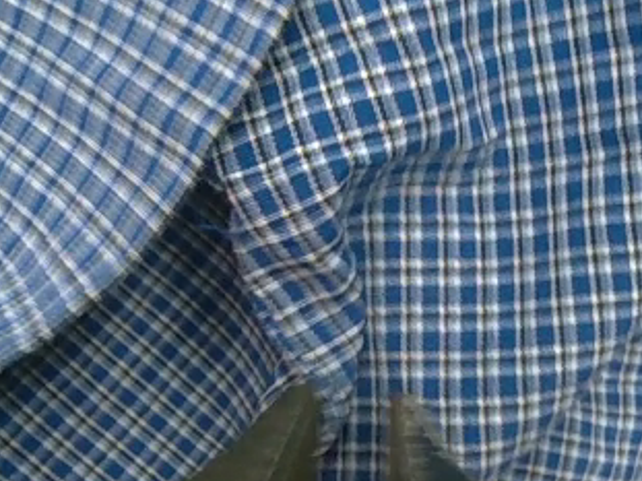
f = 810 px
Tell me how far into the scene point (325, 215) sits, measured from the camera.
15.2 centimeters.
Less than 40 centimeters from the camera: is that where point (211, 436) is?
Yep.
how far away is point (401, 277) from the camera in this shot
15.7 centimeters.
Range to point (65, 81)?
15.9 centimeters.
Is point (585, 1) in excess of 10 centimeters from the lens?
Yep.
